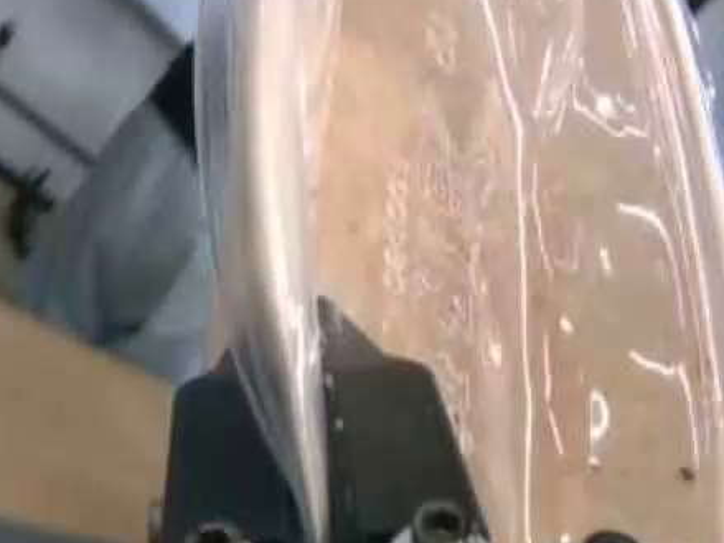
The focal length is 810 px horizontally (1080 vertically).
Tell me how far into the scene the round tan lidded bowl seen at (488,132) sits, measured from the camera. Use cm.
19.8cm.
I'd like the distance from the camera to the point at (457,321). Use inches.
7.5in.
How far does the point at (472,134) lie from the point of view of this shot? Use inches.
7.8in.
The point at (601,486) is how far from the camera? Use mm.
191mm.
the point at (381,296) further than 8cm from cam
Yes.
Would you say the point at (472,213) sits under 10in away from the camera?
Yes.
